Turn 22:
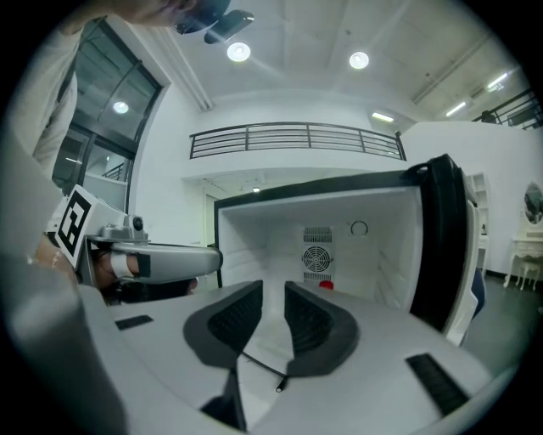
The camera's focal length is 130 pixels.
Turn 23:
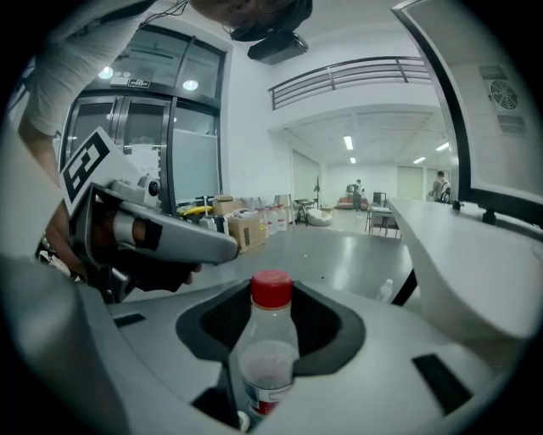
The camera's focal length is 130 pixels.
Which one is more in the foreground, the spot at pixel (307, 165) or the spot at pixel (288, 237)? spot at pixel (288, 237)
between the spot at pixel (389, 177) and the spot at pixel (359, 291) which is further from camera spot at pixel (389, 177)
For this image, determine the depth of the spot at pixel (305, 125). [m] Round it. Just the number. 3.0
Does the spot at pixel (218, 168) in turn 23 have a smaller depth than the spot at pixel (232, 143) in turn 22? Yes.
